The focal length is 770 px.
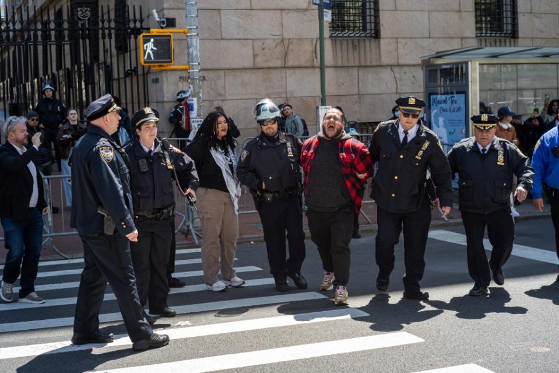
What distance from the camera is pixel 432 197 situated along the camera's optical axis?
25.3 ft

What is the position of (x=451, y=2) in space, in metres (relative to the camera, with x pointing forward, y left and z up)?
(19.97, -4.44, 4.76)

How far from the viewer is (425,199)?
771cm

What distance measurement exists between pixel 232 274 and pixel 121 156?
2.63m

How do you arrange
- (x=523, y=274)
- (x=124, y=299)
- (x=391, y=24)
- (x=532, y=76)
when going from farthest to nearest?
(x=391, y=24) → (x=532, y=76) → (x=523, y=274) → (x=124, y=299)

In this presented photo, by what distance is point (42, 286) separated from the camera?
904 cm

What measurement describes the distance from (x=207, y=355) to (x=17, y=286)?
3.81m

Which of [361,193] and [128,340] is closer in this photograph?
[128,340]

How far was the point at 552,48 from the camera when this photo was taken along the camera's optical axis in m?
16.0

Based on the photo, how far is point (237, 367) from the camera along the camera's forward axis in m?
5.76

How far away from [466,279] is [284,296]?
2.12 metres

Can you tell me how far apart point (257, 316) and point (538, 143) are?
371 cm

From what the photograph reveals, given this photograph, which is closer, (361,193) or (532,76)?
(361,193)

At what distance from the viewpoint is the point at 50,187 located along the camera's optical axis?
11.8 meters

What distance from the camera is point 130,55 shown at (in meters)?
18.1

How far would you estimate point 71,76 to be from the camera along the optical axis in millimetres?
25812

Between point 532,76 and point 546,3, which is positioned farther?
point 546,3

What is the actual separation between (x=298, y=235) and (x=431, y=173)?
5.16 feet

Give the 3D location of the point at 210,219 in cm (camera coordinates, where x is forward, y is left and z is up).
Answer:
(828, 74, -36)

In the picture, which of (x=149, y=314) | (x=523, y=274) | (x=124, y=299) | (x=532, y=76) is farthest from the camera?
(x=532, y=76)

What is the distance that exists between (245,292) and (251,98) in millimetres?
10187

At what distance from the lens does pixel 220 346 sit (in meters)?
6.33

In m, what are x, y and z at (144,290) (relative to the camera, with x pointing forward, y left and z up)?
(7.02, 1.23, -0.94)
